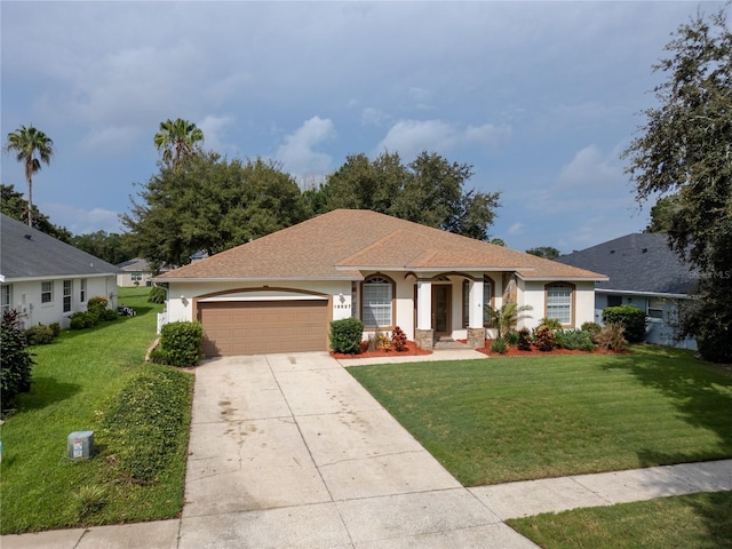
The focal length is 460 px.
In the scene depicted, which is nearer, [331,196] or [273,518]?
[273,518]

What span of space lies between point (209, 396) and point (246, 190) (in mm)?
19483

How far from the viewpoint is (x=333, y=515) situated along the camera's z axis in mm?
6047

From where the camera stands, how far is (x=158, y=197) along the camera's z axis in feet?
93.7

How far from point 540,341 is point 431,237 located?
6.81m

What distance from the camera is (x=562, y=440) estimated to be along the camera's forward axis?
8.65 m

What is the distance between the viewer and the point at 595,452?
820 cm

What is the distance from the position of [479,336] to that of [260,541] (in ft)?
44.0

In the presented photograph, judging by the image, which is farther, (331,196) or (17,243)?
(331,196)

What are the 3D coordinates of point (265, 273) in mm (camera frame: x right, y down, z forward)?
(-3506, -20, 16266)

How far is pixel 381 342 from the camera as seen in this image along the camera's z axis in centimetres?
1686

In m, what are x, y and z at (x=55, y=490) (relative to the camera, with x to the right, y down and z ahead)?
(-4.23, 2.94, 6.32)

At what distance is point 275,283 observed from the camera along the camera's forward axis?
16438 millimetres

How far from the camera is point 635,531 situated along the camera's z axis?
5684mm

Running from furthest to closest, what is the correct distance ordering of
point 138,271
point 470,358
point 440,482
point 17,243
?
point 138,271 > point 17,243 > point 470,358 > point 440,482

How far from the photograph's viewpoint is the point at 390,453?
26.8 ft

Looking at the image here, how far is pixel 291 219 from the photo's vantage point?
1237 inches

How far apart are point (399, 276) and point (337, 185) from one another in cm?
2024

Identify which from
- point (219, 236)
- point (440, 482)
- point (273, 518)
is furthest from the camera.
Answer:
point (219, 236)

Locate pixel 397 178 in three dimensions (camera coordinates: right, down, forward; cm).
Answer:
(233, -707, 3438)

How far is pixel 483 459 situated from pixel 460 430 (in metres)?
1.24

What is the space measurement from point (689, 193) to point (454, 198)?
84.2 feet
